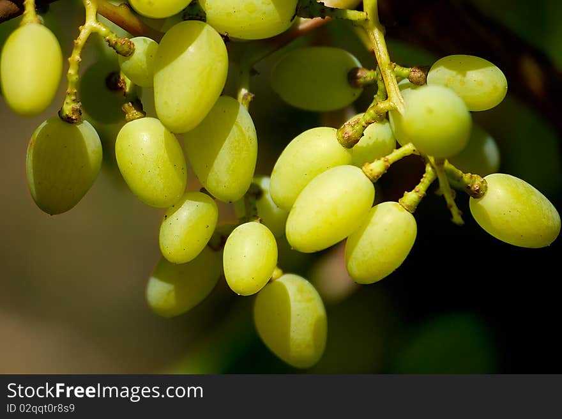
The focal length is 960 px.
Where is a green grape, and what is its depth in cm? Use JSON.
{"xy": [188, 74], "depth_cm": 20.4}
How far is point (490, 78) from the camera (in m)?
0.220
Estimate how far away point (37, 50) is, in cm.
19.3
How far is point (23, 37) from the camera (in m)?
0.194
